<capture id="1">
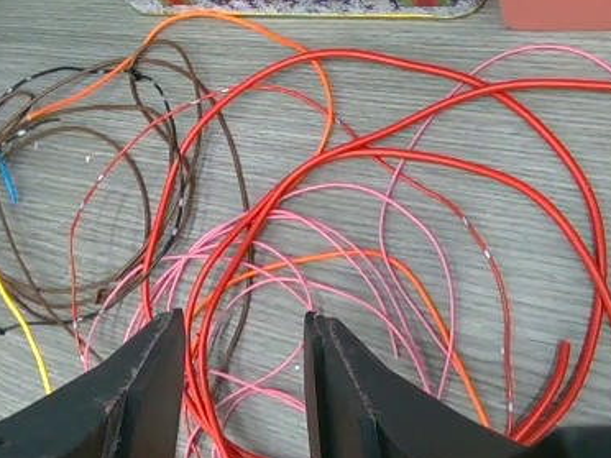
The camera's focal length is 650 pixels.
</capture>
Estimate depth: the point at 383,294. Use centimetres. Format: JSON {"estimate_cm": 24.2}
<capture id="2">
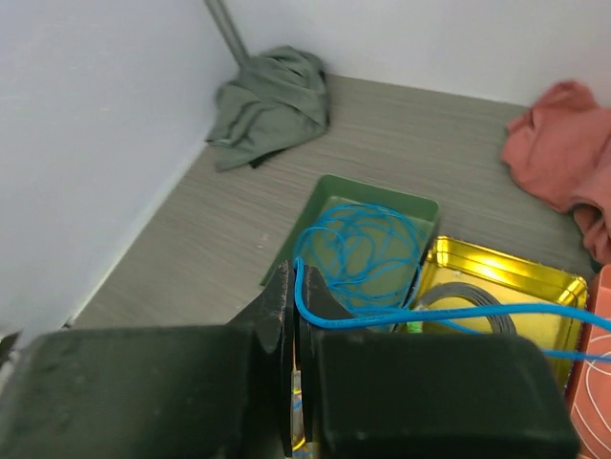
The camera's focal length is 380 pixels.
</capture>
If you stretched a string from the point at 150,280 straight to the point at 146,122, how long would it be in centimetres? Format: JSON {"estimate_cm": 29.9}
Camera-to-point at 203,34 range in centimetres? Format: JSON {"estimate_cm": 73.8}
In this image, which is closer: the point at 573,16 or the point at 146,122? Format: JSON {"estimate": "point at 573,16"}
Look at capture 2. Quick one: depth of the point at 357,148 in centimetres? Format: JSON {"estimate_cm": 64.0}
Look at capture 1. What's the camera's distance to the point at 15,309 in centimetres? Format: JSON {"estimate_cm": 29.5}
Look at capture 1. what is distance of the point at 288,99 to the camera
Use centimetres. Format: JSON {"estimate_cm": 27.1}
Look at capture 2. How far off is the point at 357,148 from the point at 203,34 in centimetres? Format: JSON {"estimate_cm": 39.6}
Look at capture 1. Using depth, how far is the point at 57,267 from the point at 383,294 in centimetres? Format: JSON {"estimate_cm": 15.5}
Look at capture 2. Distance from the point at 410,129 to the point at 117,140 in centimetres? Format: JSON {"estimate_cm": 51.9}
